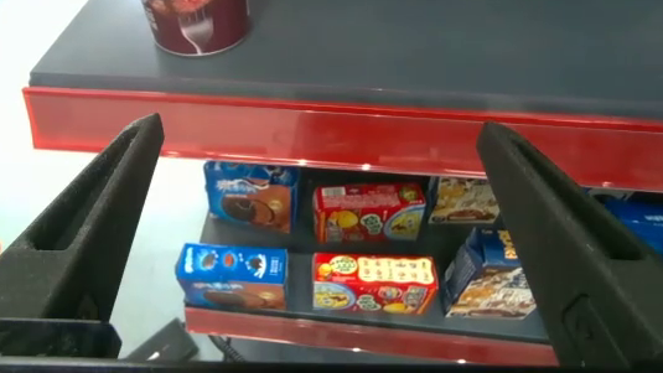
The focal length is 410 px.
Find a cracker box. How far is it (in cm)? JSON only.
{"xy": [363, 281], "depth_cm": 48.3}
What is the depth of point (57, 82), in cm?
24.0
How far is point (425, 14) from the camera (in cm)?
27.3
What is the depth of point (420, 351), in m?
0.540
